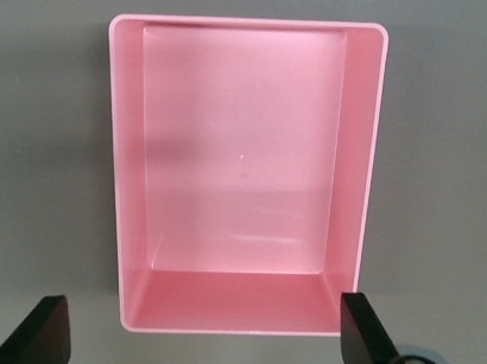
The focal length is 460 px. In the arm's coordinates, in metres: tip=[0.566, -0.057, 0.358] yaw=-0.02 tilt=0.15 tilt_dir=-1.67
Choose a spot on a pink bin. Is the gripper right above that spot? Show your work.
Pink bin: at (247, 117)
Spot straight below the gripper: (226, 103)
Error right in the picture ~ 0.023 m
Error up in the picture ~ -0.017 m
Picture right, in the arm's axes = (cos(yaw), sin(yaw)) = (cos(-0.02), sin(-0.02)) = (1.000, -0.020)
Picture up, in the arm's axes = (-sin(yaw), cos(yaw)) = (0.020, 1.000)
Move = error right * picture right + error up * picture up = 0.023 * (1.000, -0.020) + (-0.017) * (0.020, 1.000) = (0.023, -0.017) m
Goal = tip + move = (0.566, -0.057) + (0.023, -0.017) = (0.589, -0.074) m
Length of the move = sqrt(0.023**2 + (-0.017)**2) = 0.029 m
Lined up (within 0.02 m)? 0.029 >= 0.02, so no
